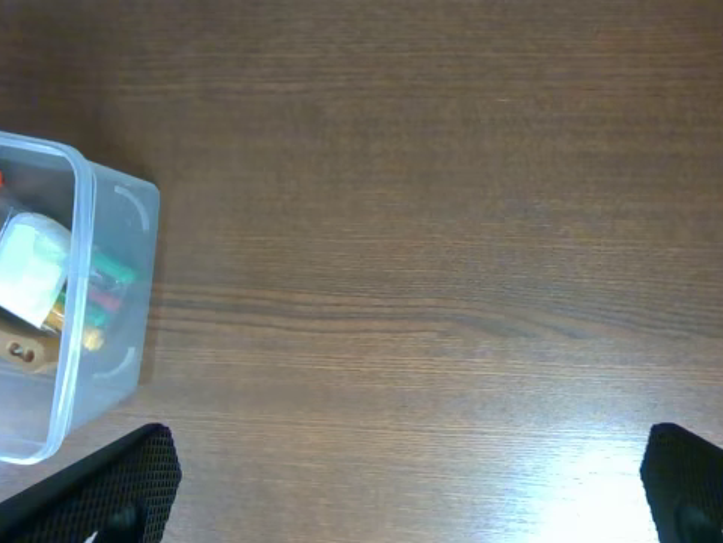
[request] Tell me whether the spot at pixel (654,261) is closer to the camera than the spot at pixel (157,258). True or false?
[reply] True.
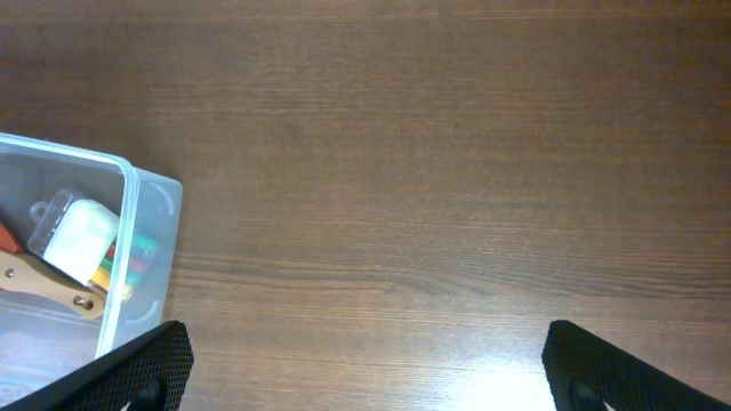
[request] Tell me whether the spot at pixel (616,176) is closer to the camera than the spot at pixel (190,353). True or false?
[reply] False.
